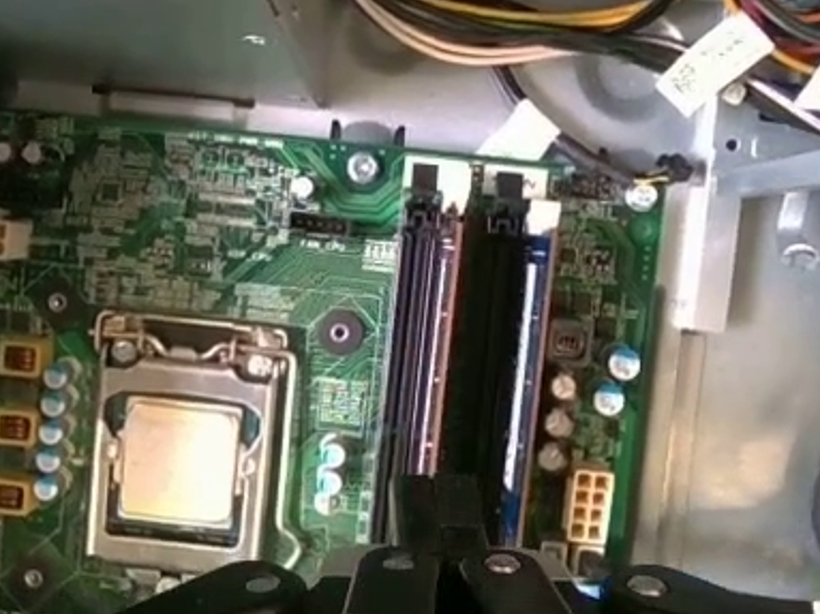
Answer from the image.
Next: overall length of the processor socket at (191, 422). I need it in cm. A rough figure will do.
7 centimetres

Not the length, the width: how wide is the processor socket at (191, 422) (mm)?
48 millimetres

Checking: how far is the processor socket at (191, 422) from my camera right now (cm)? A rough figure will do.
22 centimetres

